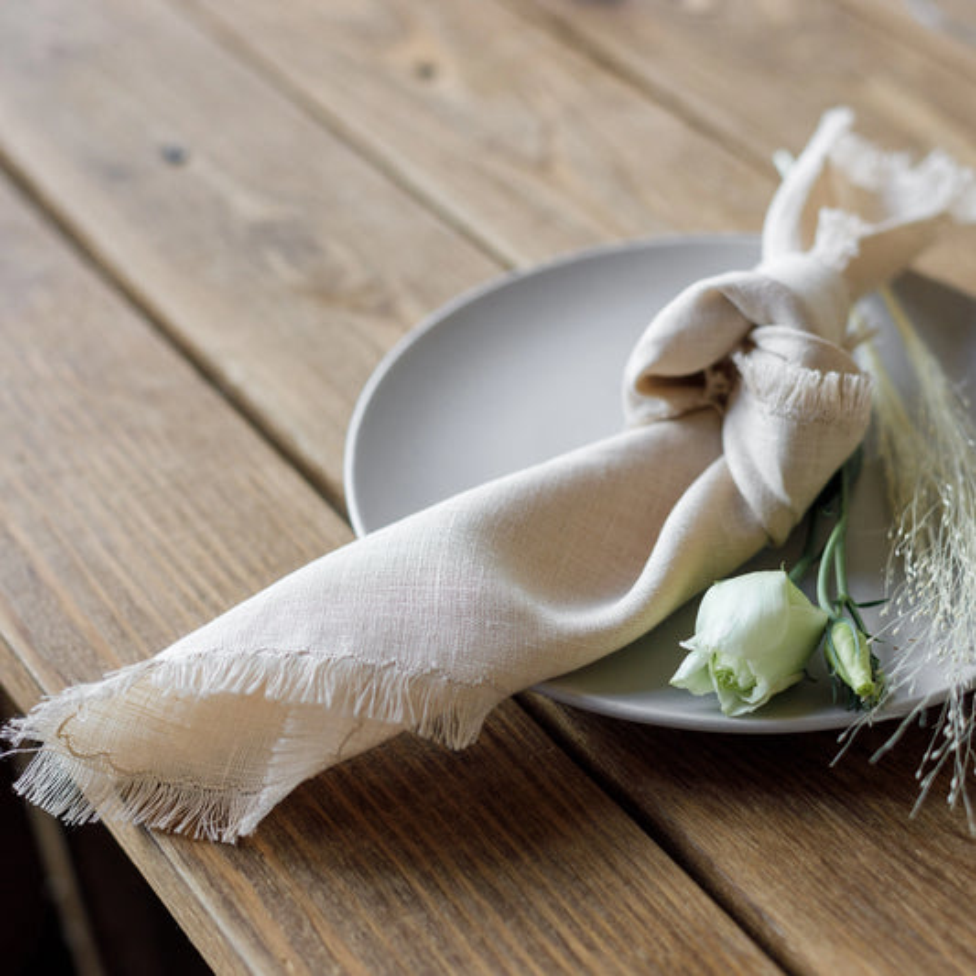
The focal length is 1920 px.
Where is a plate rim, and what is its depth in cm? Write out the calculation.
Location: (552, 687)
Opposite edges: (458, 297), (766, 731)
Apparent span = sqrt((766 - 458)^2 + (731 - 297)^2) = 532 px
Real span ≈ 17.8 cm
Distance = focal length * real span / apparent span = 1920 * 17.8 / 532 = 64.2 cm
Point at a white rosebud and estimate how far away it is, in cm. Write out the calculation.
Location: (749, 641)
Opposite edges: (698, 693), (799, 590)
Apparent span = sqrt((799 - 698)^2 + (693 - 590)^2) = 144 px
Real span ≈ 4.8 cm
Distance = focal length * real span / apparent span = 1920 * 4.8 / 144 = 64.0 cm
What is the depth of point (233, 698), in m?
0.647
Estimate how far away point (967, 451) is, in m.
0.745
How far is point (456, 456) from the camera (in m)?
0.778
